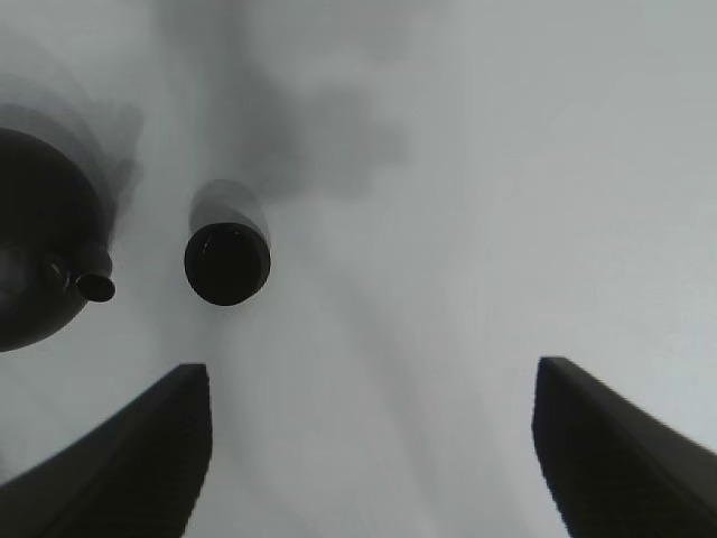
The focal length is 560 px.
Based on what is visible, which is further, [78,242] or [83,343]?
[83,343]

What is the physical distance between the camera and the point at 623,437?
0.278 feet

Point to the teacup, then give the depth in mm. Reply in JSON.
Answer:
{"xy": [227, 263], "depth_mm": 348}

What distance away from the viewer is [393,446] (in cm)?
37.0

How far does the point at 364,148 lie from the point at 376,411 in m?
0.17

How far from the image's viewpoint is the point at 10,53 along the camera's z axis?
36.5cm

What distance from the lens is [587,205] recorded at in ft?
1.08

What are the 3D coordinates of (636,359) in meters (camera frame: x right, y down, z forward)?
(0.166, 0.065, 0.337)

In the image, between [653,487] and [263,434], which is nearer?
[653,487]

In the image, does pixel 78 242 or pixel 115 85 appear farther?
pixel 115 85

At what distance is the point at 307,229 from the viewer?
1.165 ft

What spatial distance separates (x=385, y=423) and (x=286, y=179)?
170 mm

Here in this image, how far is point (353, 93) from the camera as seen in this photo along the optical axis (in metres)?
0.34

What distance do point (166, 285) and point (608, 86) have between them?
0.30 metres

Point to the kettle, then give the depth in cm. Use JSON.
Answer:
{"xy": [34, 263], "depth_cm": 27.9}

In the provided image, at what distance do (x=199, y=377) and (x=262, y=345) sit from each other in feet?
0.87

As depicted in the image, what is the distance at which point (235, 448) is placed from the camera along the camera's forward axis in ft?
1.27

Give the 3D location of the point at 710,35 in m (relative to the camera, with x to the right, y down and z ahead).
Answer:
(0.190, -0.116, 0.305)

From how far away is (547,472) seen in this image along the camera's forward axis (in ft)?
0.37
